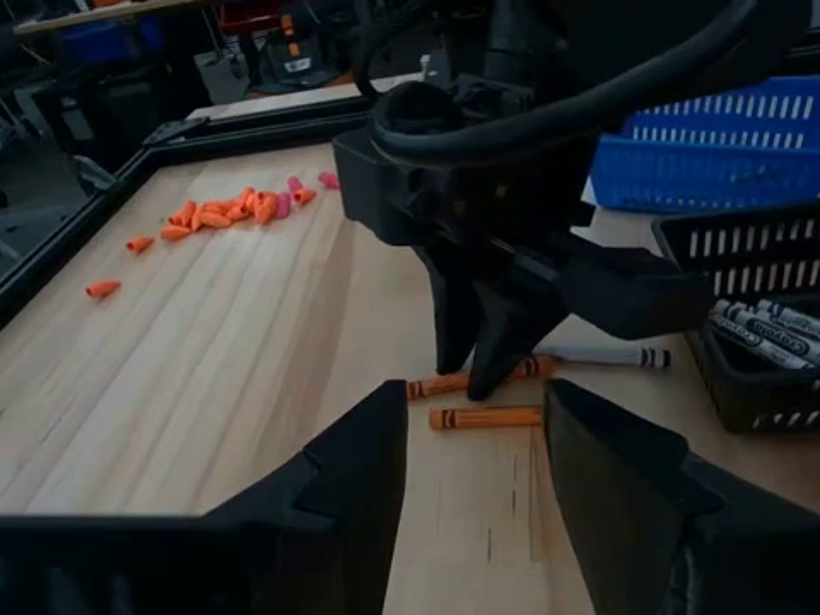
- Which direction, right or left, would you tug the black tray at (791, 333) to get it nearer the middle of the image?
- Left
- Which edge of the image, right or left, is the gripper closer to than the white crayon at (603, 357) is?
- Left
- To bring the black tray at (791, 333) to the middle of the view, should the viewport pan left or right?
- Right
